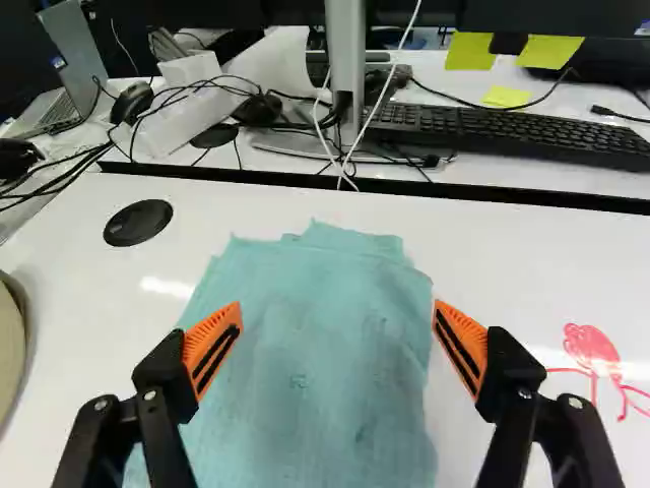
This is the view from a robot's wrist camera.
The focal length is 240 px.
**Question:** Ranking the green towel at (306, 356) and the black keyboard at (508, 135) by distance from the camera, which comes out farther?
**Answer:** The black keyboard

**Question:** how far apart the black keyboard at (508, 135) and the green towel at (306, 356)
Roughly is fine.
**Answer:** 41 centimetres

**Question:** Camera-to-round black disc at (138, 223) range? Roughly is fine.
**Answer:** 33 centimetres

**Question:** Depth of the red drawing at (591, 351) from the viewer? Roughly is fine.
**Answer:** 20 centimetres

